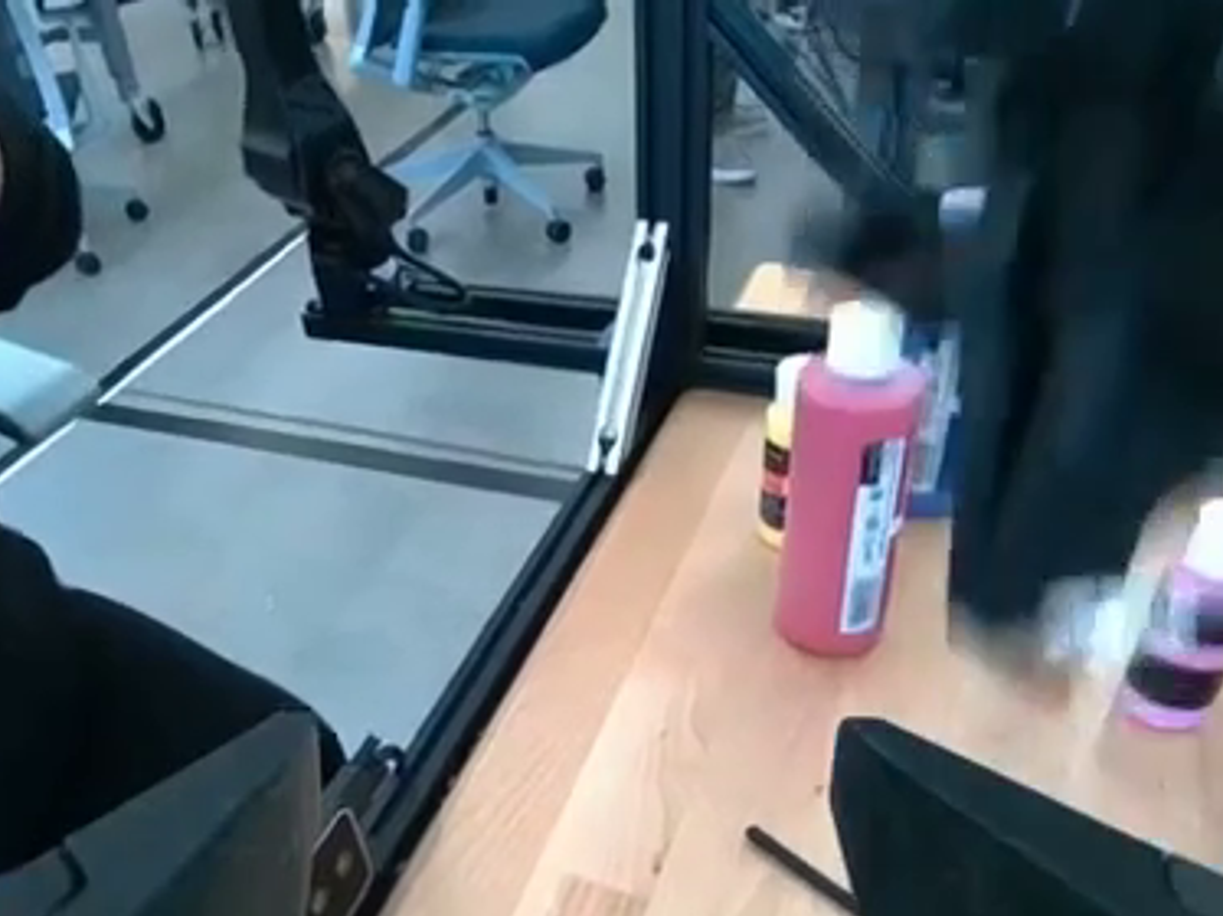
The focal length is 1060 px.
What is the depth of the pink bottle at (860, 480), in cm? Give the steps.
Physical span: about 4.4 cm
Endpoints: (794, 468), (903, 488)
Apparent span = sqrt((903 - 794)^2 + (488 - 468)^2) = 111 px
Distance from the camera = focal length * physical span / apparent span = 1060 * 4.4 / 111 = 42.0 cm
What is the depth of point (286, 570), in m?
1.929
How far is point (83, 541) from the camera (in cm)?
207.2
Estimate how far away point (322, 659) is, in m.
1.744
